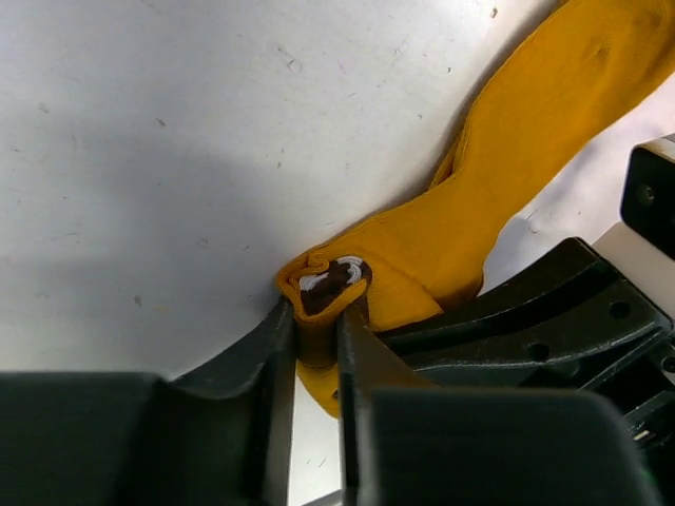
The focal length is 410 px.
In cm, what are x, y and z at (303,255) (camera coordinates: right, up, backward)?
(-1.1, 0.0, -14.5)

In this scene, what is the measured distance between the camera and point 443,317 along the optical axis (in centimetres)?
18.1

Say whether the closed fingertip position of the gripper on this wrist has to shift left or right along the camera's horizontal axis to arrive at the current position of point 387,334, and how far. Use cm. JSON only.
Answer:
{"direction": "right", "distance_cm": 2.8}

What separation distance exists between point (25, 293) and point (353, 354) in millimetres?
81

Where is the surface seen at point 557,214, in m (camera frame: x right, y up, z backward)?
(0.134, 0.025, -0.248)

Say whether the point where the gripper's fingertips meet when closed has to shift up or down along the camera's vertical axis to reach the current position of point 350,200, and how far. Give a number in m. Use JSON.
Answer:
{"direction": "up", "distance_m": 0.037}

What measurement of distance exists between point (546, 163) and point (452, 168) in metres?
0.06

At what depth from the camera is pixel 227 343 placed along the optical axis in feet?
0.50

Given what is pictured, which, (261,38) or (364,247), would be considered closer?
(261,38)

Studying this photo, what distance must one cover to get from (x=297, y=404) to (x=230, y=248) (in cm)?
10.3

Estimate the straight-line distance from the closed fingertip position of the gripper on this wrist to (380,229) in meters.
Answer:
0.04

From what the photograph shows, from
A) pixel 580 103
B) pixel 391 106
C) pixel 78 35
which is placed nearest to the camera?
pixel 78 35

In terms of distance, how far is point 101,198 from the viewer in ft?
0.32

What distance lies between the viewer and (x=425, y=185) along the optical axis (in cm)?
16.3

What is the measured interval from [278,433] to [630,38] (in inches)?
8.16

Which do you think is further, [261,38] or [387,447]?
[261,38]

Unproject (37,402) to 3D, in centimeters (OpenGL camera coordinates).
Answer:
(-2.4, -1.2, -3.3)

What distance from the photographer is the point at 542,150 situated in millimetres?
186

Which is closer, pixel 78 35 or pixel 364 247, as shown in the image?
pixel 78 35

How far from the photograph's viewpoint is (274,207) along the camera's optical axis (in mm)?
127

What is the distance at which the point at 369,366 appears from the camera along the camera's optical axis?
8.4cm

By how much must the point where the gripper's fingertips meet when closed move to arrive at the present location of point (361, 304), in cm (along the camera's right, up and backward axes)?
(1.5, 0.0, -0.1)

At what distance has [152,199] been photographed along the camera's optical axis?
0.342 ft

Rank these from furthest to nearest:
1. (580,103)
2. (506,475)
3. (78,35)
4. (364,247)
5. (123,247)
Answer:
1. (580,103)
2. (364,247)
3. (123,247)
4. (78,35)
5. (506,475)

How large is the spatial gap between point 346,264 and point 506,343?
0.242 feet

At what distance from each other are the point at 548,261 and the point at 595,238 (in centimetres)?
16.3

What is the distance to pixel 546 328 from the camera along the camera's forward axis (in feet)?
0.54
